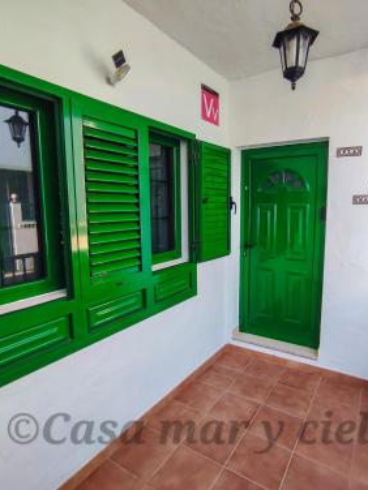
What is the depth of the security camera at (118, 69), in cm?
168.3
